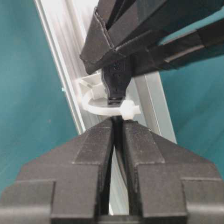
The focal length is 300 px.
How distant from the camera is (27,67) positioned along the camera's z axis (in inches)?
7.72

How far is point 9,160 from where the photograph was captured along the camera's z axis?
0.201 metres

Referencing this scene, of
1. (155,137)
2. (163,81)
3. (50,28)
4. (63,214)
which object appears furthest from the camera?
(163,81)

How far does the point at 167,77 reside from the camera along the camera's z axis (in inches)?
9.05

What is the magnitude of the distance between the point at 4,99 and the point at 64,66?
47 mm

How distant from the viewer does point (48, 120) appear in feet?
0.672

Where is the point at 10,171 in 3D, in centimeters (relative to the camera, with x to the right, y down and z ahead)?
(-6.7, 3.9, 20.2)

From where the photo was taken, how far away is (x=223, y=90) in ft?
0.810

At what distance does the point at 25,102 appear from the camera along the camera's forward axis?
0.651ft

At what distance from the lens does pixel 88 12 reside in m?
0.182

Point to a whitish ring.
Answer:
(104,105)

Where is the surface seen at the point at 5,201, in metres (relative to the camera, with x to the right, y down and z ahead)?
(-0.025, 0.021, 0.072)

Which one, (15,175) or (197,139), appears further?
(197,139)

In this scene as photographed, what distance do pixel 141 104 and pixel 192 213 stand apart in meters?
0.133

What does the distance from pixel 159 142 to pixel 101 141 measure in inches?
0.86

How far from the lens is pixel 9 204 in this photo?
71mm

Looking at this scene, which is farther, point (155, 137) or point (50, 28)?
point (50, 28)

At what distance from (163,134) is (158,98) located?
0.025 meters
